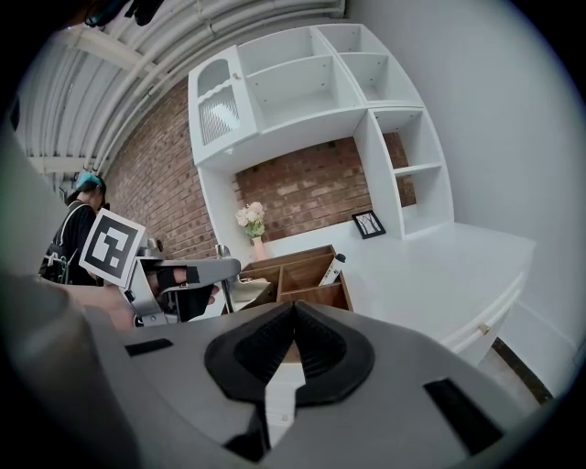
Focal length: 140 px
Calculate the distance from the spot at pixel (x=244, y=195) to the spot at pixel (x=309, y=108). [m] Digits only.
0.625

What's the distance to the spot at pixel (x=264, y=147) from the camera position? [m] Digits only.
0.540

is the container @ (x=307, y=273) nearer to camera compared to the spot at pixel (x=275, y=319)
Return a boolean. (Use 'missing' if it's out of view.)
False

